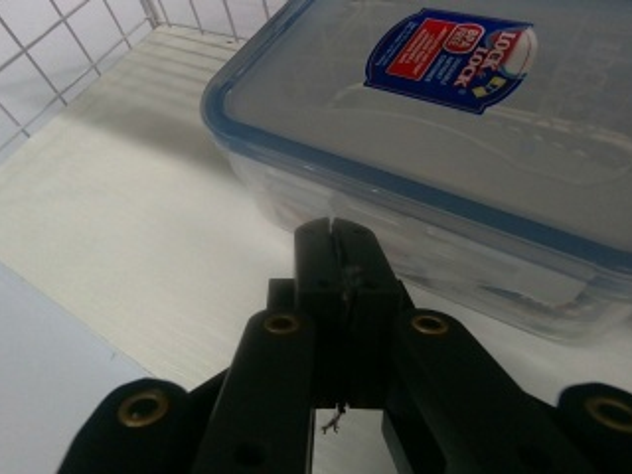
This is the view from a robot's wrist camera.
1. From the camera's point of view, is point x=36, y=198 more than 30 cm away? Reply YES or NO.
NO.
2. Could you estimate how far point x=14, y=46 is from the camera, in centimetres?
I'd say 28.2 cm.
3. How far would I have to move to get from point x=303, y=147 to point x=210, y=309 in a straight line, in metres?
That's roughly 0.066 m.
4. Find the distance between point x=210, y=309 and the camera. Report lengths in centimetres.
Point x=210, y=309 sits about 13.9 cm away.
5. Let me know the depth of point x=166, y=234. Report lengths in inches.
It's about 6.2 in away.
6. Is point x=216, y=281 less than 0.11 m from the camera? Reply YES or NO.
NO.
